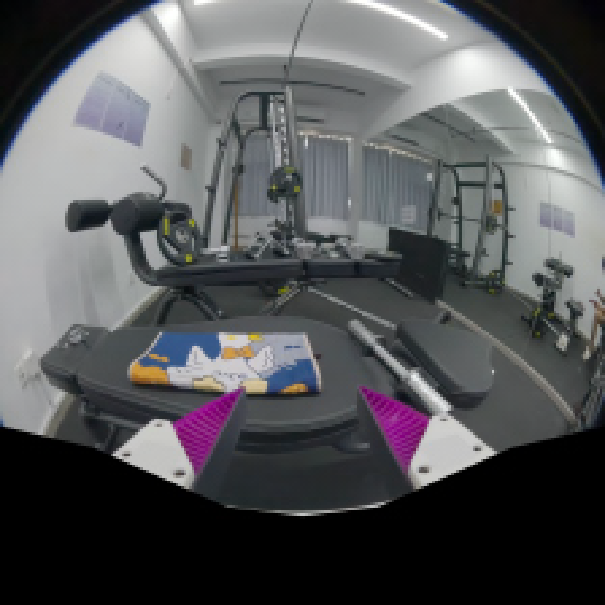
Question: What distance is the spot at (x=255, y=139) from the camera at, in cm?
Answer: About 386.1 centimeters from the camera.

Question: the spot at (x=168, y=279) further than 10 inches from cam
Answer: yes

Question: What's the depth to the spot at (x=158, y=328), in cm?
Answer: The camera is 54.2 centimeters from the spot at (x=158, y=328).

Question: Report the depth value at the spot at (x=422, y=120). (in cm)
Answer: Looks like 328.6 centimeters.

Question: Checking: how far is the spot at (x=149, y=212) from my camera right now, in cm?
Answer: About 71.8 centimeters from the camera.

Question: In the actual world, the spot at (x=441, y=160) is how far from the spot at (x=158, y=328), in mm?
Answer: approx 5341 millimeters

